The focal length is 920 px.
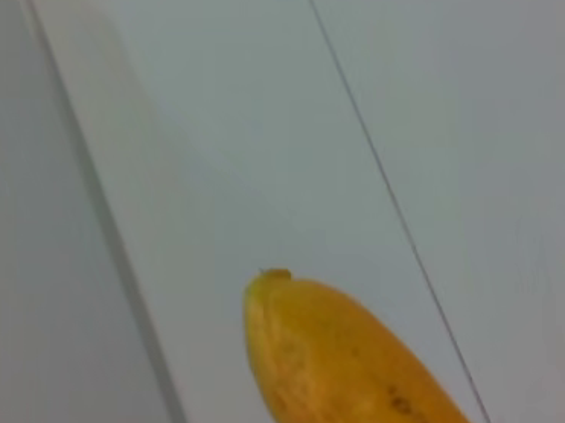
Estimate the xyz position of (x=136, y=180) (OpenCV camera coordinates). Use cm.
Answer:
(-16.9, -3.6, 106.5)

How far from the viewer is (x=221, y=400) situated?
1066 mm

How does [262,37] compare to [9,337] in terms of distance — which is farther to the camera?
[9,337]

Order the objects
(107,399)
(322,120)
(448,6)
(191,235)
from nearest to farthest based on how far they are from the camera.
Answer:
(448,6)
(322,120)
(191,235)
(107,399)

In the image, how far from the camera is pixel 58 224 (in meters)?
1.225

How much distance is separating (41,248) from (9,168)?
0.115 meters

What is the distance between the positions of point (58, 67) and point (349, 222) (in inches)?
26.29

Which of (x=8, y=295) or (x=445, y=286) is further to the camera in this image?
(x=8, y=295)

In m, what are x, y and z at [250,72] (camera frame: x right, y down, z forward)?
(-0.025, -0.110, 0.720)

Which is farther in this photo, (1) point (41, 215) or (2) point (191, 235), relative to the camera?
(1) point (41, 215)

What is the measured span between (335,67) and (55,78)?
718mm

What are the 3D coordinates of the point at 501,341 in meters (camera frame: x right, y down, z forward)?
(0.132, 0.078, 0.560)

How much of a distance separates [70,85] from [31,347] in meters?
0.343

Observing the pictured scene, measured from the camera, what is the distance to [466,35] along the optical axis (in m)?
0.494

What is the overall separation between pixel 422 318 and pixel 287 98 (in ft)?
0.624

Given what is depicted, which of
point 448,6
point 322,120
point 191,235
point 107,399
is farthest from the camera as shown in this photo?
point 107,399

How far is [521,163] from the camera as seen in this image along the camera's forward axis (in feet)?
1.616

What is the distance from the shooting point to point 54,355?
3.964 feet

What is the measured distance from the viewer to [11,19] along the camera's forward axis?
1.233 m

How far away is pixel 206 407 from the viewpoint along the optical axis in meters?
1.128

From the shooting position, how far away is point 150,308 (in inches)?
47.45

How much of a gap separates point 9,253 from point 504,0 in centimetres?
89.3

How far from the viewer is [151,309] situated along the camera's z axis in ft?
3.935
